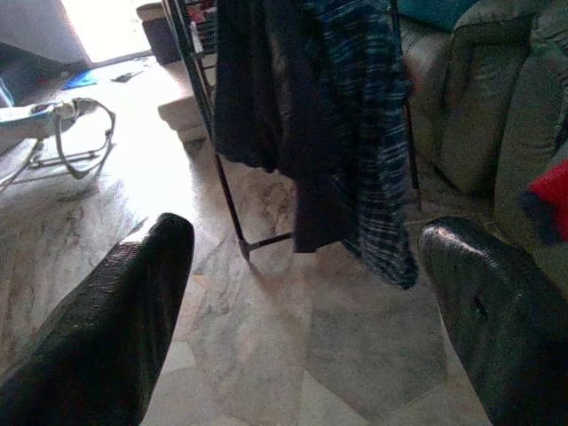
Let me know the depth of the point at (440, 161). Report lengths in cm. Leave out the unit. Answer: 102.9
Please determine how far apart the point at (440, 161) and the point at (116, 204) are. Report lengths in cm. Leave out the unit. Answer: 106.1
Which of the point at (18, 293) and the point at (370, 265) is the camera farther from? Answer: point at (18, 293)
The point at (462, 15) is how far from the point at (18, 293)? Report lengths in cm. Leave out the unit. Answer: 133.0
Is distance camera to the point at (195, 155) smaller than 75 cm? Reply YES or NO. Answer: NO
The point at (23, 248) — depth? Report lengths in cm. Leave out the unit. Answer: 113.0
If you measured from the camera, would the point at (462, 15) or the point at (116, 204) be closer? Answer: point at (462, 15)
